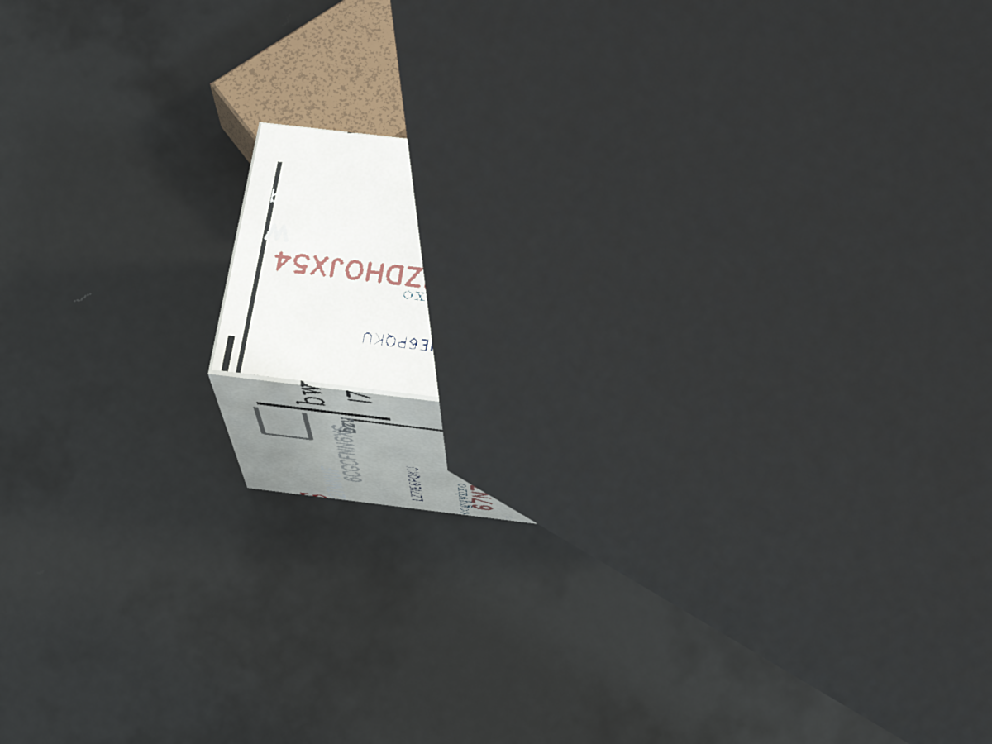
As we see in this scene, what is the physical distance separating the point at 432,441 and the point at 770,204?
246 millimetres

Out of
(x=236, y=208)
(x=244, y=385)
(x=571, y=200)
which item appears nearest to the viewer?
(x=571, y=200)

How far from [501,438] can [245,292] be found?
100 mm

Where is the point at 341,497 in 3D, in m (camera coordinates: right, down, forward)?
(-0.040, 0.032, 0.610)

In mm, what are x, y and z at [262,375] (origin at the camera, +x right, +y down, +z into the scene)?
(-53, 1, 543)

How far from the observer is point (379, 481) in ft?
1.95

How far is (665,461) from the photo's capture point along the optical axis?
0.43 m

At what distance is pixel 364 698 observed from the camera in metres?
0.59

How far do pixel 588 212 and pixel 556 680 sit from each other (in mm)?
250

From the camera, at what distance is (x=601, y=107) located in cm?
33.2

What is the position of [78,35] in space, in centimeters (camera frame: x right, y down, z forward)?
(-11.8, -9.5, 66.9)

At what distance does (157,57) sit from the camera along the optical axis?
0.67m

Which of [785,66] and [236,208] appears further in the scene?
[236,208]

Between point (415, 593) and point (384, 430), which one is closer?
point (384, 430)

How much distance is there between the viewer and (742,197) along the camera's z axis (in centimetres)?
33.0

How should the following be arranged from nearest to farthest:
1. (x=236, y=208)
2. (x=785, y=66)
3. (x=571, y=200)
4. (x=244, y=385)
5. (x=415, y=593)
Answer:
(x=785, y=66)
(x=571, y=200)
(x=244, y=385)
(x=415, y=593)
(x=236, y=208)

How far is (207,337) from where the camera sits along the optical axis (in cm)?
63.2

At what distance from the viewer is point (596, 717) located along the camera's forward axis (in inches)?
23.16

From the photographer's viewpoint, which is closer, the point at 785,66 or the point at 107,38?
the point at 785,66

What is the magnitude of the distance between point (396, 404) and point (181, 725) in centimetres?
10.7

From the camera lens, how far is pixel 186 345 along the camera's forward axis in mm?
631

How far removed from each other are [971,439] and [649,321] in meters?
0.06

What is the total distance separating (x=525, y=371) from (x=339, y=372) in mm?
113
